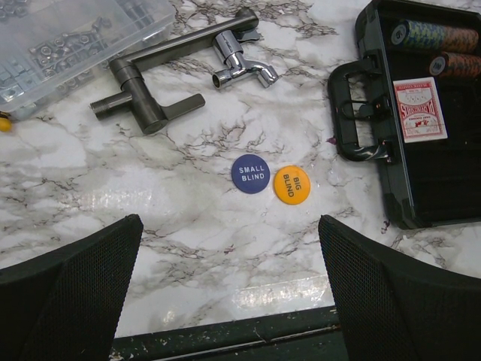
Edge to edge, the blue disc spans 4.7cm.
Comparing how far the red-backed card deck and the blue disc are from the camera, the nearer is the blue disc.
